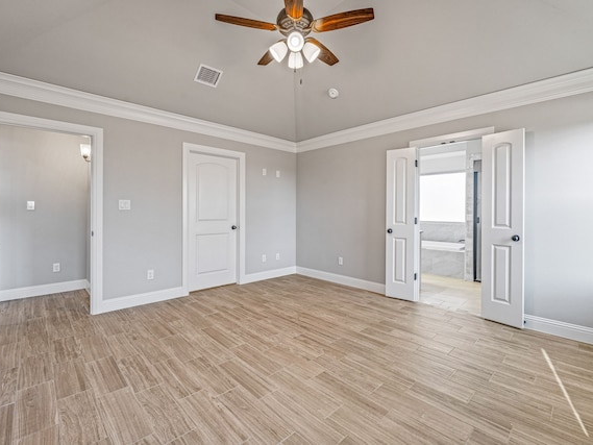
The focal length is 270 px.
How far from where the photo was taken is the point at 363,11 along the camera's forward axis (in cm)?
210

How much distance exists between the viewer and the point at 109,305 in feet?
11.4

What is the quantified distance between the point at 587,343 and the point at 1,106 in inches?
249

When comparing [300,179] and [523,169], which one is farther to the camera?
[300,179]

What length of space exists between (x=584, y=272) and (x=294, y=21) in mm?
3585

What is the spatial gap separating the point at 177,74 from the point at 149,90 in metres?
0.42

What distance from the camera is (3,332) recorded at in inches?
113

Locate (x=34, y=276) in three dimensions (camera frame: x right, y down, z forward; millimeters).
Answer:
(-3868, 800, 4125)

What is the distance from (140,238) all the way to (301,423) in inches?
124

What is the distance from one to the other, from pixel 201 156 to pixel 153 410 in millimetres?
3519

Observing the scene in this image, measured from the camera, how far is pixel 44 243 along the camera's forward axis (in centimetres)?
420

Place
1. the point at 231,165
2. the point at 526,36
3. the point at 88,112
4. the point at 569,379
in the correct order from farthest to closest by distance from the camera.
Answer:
1. the point at 231,165
2. the point at 88,112
3. the point at 526,36
4. the point at 569,379

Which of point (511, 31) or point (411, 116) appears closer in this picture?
point (511, 31)

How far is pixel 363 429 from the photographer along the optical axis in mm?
1576

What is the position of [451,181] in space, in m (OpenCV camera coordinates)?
(3.85, -1.01, 6.72)

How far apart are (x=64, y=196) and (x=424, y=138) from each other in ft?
18.1

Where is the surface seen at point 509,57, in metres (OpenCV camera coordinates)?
(2.14, -1.66, 2.72)

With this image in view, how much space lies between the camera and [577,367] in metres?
2.20

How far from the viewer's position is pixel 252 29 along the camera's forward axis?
3.19 metres

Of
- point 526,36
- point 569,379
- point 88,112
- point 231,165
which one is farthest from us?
point 231,165

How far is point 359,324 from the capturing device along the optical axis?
10.1ft

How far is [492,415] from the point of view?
1.68 m

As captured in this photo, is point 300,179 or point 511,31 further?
point 300,179
